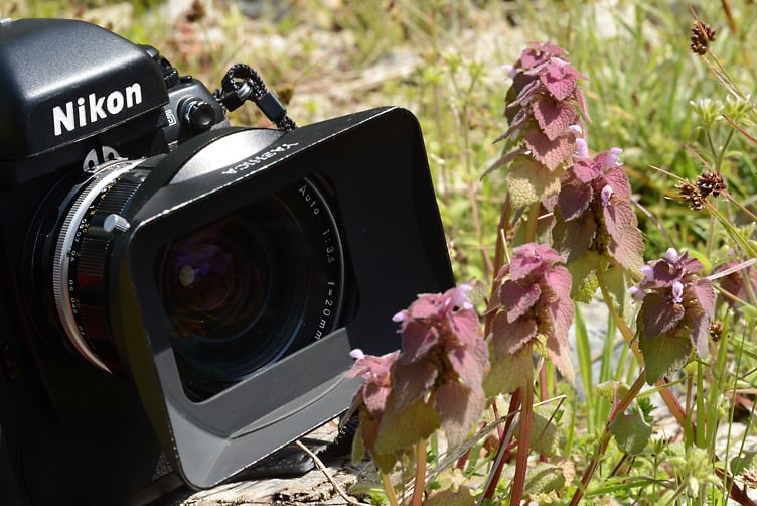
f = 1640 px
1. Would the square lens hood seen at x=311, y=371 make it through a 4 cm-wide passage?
No.
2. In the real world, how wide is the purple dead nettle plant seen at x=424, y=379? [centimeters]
~3.6 cm.
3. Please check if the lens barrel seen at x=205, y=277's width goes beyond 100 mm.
No.
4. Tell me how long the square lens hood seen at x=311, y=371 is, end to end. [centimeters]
~12.5 cm.
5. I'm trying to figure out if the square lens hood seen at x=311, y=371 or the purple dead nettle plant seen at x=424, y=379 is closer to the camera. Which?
The purple dead nettle plant.
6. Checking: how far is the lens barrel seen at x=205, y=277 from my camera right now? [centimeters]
~50.4 cm.
